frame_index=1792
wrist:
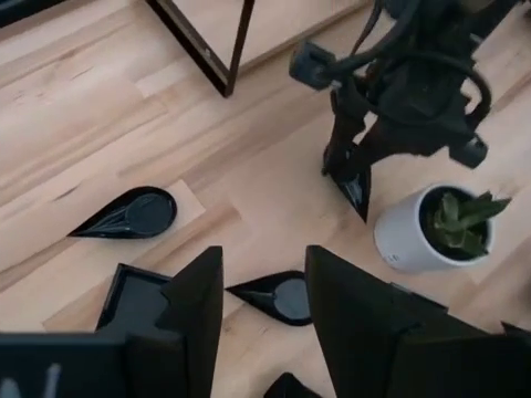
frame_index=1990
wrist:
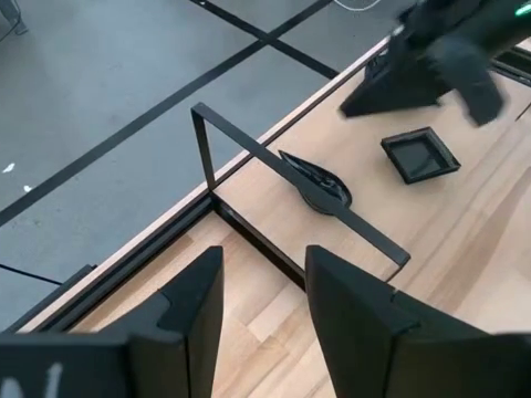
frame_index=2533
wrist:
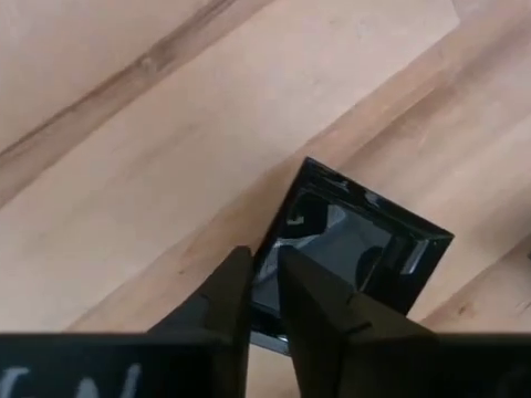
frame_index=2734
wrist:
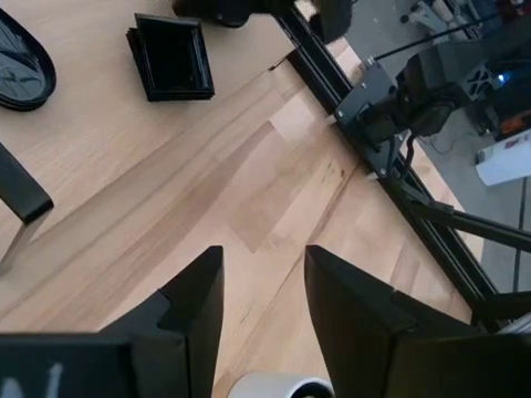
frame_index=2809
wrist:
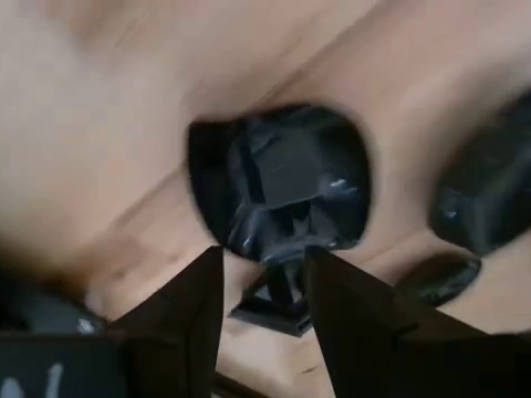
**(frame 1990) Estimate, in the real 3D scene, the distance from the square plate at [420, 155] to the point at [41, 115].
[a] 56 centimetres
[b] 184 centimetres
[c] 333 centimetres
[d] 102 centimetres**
[b] 184 centimetres

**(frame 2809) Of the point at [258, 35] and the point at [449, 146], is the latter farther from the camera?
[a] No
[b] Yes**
[b] Yes

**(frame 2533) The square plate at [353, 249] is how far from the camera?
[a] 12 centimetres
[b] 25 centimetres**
[a] 12 centimetres

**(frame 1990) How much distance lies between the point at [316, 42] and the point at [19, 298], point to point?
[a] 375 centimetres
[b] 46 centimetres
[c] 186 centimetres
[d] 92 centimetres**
[c] 186 centimetres

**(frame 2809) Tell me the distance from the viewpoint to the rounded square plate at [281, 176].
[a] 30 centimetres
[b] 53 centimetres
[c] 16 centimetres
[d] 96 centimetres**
[c] 16 centimetres

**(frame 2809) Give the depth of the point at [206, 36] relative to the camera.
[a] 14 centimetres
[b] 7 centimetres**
[a] 14 centimetres

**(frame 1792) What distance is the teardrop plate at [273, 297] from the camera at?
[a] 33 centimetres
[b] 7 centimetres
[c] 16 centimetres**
[a] 33 centimetres

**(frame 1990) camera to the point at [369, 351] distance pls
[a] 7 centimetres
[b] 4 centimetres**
[a] 7 centimetres

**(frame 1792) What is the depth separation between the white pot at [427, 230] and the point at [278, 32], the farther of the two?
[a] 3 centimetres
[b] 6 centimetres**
[b] 6 centimetres

